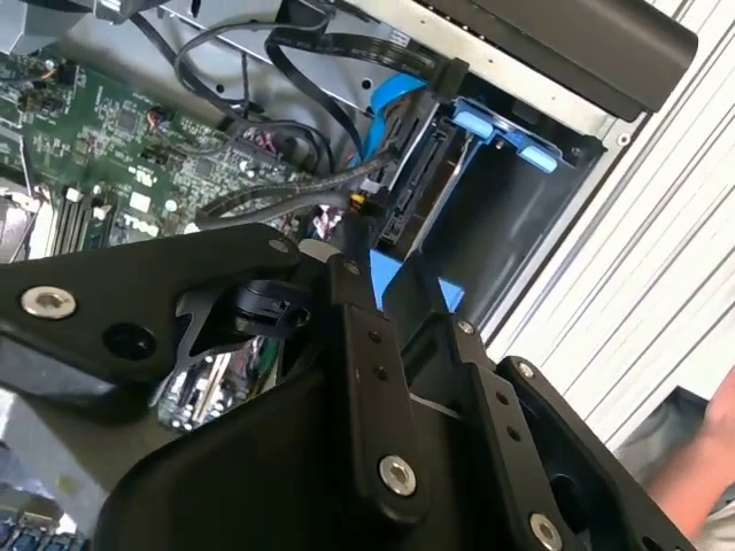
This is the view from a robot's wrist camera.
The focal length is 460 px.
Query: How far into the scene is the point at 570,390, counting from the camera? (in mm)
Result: 434 millimetres.
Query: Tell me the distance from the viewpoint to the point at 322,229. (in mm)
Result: 296 millimetres.
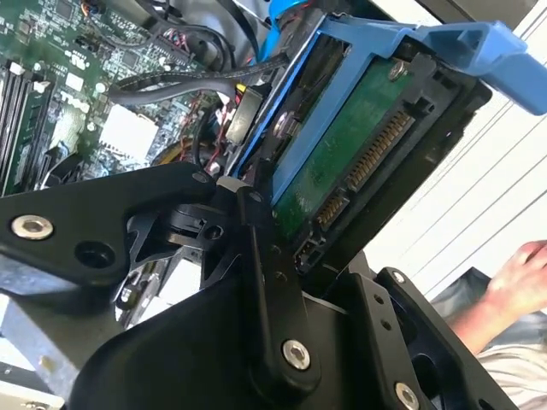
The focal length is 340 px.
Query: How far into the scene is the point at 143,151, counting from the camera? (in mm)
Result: 337 millimetres.
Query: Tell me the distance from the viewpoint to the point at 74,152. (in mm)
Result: 339 millimetres.
